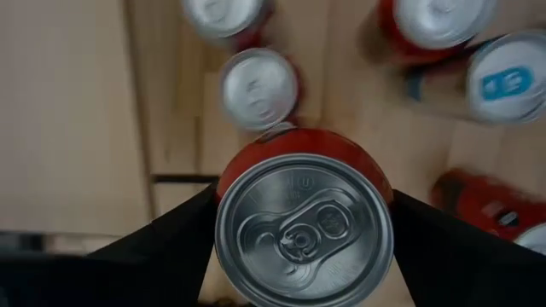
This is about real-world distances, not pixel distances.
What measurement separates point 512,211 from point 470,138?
11.5cm

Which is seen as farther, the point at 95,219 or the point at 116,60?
the point at 95,219

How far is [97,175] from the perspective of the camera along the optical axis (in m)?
0.187

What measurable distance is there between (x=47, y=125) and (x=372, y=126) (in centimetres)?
28.2

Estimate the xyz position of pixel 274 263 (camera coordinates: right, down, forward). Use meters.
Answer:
(0.000, 0.032, 0.083)

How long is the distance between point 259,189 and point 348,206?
0.085 feet

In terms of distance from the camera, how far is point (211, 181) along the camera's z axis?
0.333m

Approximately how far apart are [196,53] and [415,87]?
0.228m

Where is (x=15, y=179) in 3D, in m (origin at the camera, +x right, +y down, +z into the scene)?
(-0.187, 0.017, 0.198)

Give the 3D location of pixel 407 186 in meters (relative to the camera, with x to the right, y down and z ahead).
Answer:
(0.146, 0.034, 0.303)

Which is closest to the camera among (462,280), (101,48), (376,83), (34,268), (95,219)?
(34,268)

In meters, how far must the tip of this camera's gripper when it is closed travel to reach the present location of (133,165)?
0.127

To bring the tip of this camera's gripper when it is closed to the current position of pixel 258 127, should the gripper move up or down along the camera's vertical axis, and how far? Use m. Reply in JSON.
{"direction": "up", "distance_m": 0.039}

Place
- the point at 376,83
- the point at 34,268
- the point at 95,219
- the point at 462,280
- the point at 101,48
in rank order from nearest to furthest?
1. the point at 34,268
2. the point at 462,280
3. the point at 101,48
4. the point at 95,219
5. the point at 376,83

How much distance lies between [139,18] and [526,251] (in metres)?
0.369

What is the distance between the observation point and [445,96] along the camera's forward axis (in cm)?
19.0

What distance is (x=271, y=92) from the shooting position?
0.612ft

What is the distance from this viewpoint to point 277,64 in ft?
0.601

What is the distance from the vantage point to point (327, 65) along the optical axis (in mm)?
291

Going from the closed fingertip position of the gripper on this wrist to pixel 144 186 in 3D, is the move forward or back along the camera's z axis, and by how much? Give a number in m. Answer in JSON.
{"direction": "forward", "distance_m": 0.077}

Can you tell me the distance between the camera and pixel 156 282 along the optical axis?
2.37 inches

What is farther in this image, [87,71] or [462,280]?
[87,71]

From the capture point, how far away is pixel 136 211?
0.616 feet

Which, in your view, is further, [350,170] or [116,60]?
[116,60]

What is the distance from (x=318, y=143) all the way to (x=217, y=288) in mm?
339

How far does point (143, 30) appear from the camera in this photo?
310 mm

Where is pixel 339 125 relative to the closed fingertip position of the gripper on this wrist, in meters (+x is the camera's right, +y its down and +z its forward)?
(0.060, -0.052, 0.192)
